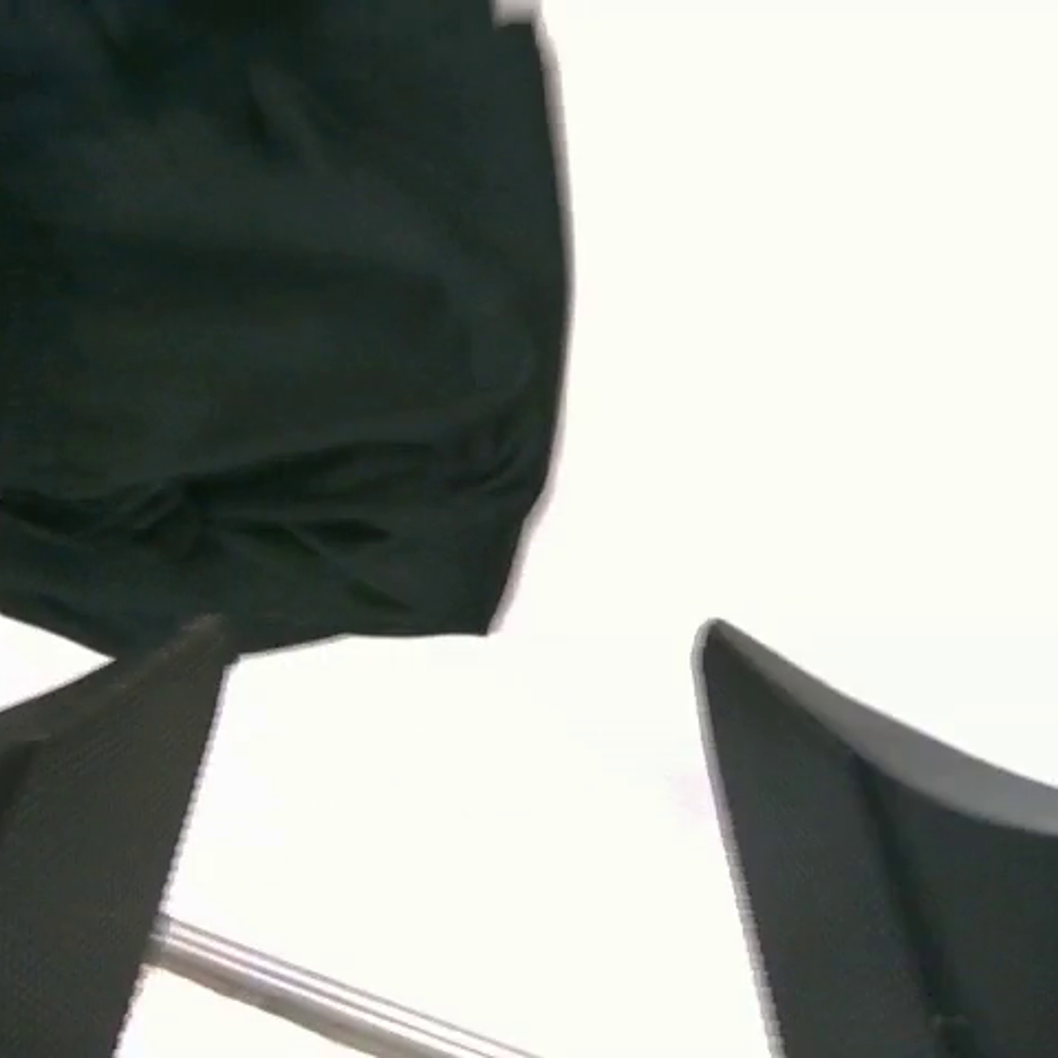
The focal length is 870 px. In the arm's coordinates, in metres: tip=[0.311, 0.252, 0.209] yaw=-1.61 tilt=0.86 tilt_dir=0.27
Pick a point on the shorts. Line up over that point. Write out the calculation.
Shorts: at (232, 331)
Where the gripper would land: (649, 545)
Offset right in the image ≈ -0.180 m
Offset up in the image ≈ 0.087 m
Image right, in the arm's axes = (cos(yaw), sin(yaw)) = (cos(-1.61), sin(-1.61)) = (-0.039, -0.999)
Image up, in the arm's axes = (-sin(yaw), cos(yaw)) = (0.999, -0.039)
Move = offset right × image right + offset up × image up = -0.180 × (-0.039, -0.999) + 0.087 × (0.999, -0.039) = (0.094, 0.176) m
Goal = tip + move = (0.311, 0.252) + (0.094, 0.176) = (0.405, 0.428) m
Distance to move = √(0.094² + 0.176²) = 0.200 m
Lined up already (within 0.02 m)? 0.200 ≥ 0.02, so no
